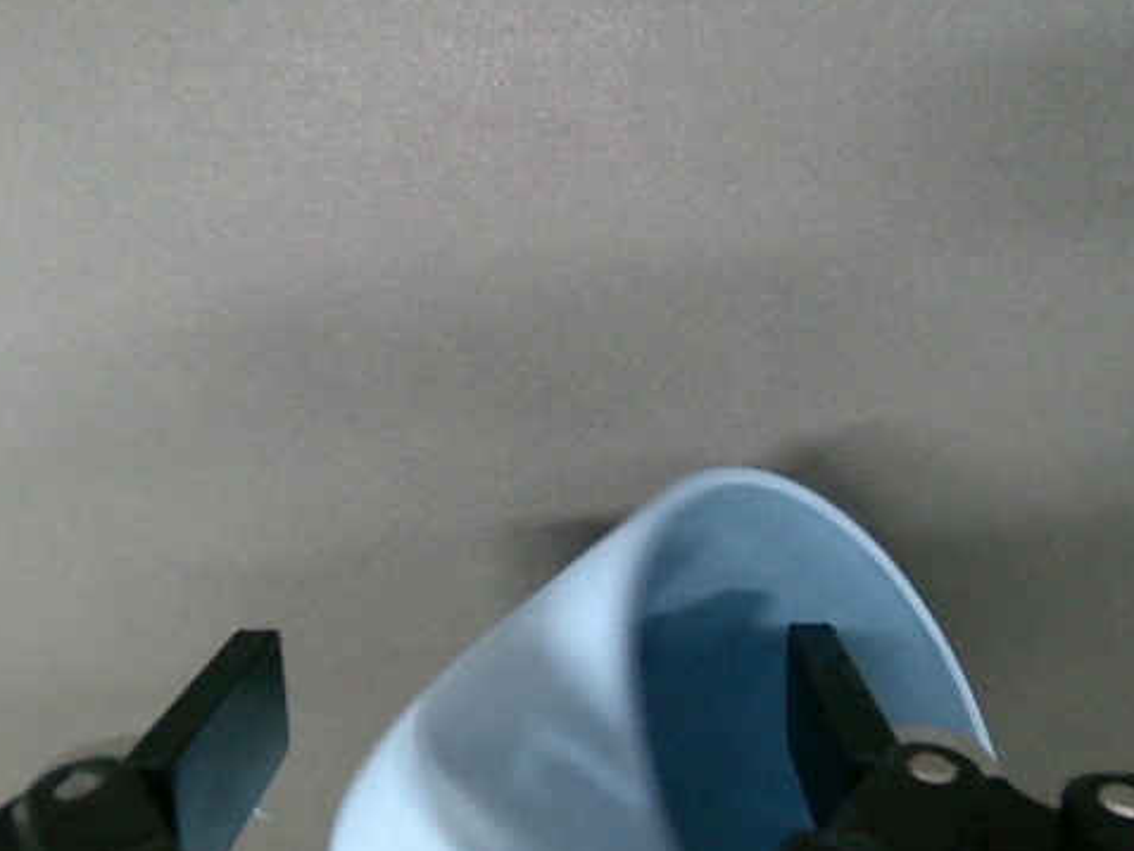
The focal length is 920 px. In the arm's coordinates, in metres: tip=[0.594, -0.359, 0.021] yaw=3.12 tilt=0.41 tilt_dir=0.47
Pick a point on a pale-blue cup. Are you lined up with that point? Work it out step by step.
Pale-blue cup: at (545, 716)
Going straight down, the gripper lands at: (539, 691)
Error right in the picture ≈ 0.016 m
Error up in the picture ≈ 0.024 m (as if seen from straight overhead; perspective puts the point's pixel below the landing spot)
Picture right, in the arm's axes = (cos(yaw), sin(yaw)) = (cos(3.12), sin(3.12)) = (-1.000, 0.022)
Picture up, in the arm's axes = (-sin(yaw), cos(yaw)) = (-0.022, -1.000)
Move = error right · picture right + error up · picture up = 0.016 · (-1.000, 0.022) + 0.024 · (-0.022, -1.000) = (-0.017, -0.024) m
Goal = tip + move = (0.594, -0.359) + (-0.017, -0.024) = (0.577, -0.383) m
Distance to move = √((-0.017)² + (-0.024)²) = 0.029 m
Lined up (within 0.02 m)? 0.029 ≥ 0.02, so no
